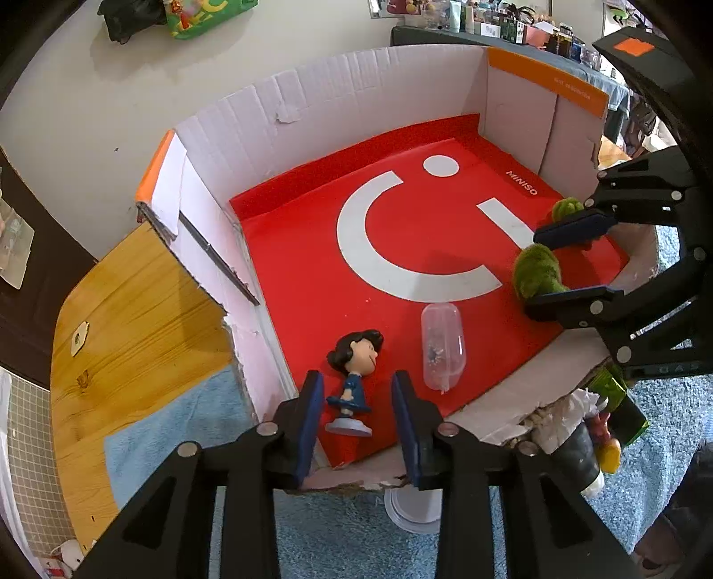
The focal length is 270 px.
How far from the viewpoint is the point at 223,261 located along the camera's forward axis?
13.6 cm

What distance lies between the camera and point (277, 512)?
0.113 m

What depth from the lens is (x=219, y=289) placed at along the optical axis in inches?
4.87

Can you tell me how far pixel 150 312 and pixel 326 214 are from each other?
0.180m

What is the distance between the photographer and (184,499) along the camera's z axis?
4.5 cm

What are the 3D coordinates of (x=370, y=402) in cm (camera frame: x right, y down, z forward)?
(0.7, 4.7, 13.3)

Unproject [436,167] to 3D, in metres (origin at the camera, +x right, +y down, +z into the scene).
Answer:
(0.068, -0.122, 0.207)

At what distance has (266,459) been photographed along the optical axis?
0.068 meters

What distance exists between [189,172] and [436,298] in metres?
0.174

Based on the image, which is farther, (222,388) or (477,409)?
(222,388)

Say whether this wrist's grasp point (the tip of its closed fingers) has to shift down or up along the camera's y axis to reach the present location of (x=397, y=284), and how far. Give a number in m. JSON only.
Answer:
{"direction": "up", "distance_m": 0.049}

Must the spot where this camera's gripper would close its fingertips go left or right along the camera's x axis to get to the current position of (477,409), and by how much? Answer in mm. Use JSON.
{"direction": "right", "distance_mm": 56}

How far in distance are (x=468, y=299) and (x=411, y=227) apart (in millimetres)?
65

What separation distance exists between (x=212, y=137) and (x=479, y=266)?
0.197 metres

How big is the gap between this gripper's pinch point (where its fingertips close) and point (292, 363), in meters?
0.041

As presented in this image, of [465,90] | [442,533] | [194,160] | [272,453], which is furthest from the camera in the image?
[465,90]

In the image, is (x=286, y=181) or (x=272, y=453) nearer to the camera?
(x=272, y=453)

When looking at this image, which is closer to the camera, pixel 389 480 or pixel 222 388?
pixel 389 480

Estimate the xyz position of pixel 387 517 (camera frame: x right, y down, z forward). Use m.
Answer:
(0.015, 0.104, 0.107)

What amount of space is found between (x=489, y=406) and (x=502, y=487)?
50 mm

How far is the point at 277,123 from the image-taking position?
156 mm

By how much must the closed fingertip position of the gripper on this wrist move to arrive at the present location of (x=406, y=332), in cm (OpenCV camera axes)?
(2.7, -2.2, 1.6)

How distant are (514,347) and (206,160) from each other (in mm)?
229

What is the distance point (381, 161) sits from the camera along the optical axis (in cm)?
21.5

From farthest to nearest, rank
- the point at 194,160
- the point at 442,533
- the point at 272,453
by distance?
1. the point at 194,160
2. the point at 272,453
3. the point at 442,533

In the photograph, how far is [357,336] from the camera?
0.427 feet

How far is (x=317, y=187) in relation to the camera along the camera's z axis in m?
0.210
